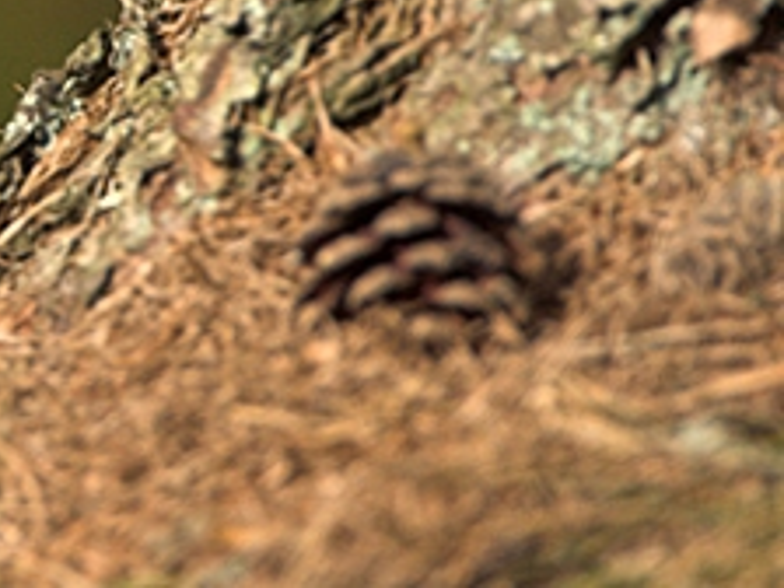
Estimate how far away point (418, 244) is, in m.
4.16
